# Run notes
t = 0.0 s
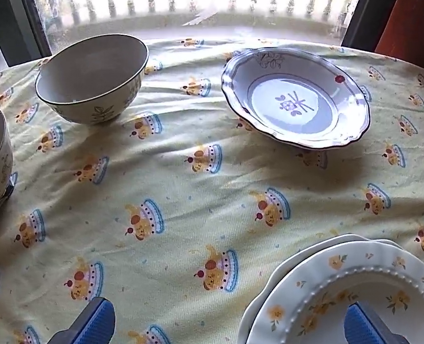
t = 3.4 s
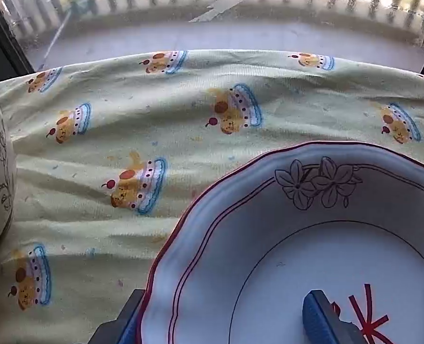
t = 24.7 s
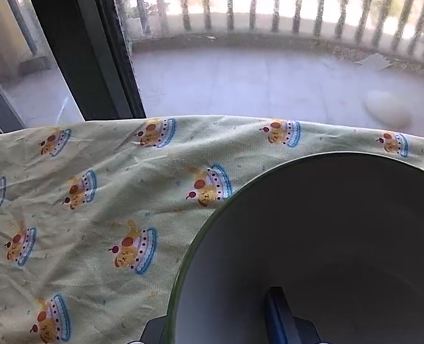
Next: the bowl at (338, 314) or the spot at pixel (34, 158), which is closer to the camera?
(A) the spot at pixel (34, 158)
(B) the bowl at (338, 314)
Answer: B
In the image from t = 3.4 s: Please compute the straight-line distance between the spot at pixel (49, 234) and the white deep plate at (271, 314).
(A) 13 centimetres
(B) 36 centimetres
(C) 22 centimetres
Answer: A
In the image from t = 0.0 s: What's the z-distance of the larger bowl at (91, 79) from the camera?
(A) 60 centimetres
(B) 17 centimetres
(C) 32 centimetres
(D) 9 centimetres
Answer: C
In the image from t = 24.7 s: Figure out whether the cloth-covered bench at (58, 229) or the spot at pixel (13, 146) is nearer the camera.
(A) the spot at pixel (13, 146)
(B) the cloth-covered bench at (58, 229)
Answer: B
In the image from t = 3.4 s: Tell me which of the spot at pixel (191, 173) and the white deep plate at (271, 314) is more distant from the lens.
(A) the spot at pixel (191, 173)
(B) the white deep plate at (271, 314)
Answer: A
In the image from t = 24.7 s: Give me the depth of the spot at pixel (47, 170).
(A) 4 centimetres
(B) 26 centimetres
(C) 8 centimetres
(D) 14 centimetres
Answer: B
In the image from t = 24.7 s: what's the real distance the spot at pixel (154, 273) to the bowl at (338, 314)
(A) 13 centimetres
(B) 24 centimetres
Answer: A
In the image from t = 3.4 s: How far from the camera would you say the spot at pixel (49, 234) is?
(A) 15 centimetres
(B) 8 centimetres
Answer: A
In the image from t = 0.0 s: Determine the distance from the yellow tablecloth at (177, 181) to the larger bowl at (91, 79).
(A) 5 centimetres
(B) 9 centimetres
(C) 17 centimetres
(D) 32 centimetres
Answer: C
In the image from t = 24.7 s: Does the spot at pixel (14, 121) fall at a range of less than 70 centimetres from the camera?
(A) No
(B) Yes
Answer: A
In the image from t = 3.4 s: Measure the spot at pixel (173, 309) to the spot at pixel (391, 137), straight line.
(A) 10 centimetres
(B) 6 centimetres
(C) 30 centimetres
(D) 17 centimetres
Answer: D
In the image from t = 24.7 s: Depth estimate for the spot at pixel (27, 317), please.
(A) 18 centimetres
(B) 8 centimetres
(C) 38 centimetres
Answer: A
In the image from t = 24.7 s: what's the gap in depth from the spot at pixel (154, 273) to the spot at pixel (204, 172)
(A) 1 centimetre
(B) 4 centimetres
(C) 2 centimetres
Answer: B
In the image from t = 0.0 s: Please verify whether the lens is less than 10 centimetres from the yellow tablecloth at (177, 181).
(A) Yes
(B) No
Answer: B
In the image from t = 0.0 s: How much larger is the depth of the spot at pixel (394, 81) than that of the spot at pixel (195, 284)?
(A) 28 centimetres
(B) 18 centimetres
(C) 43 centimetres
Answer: B
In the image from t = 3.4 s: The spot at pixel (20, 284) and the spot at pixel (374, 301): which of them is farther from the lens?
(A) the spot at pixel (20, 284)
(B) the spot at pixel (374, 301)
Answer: A
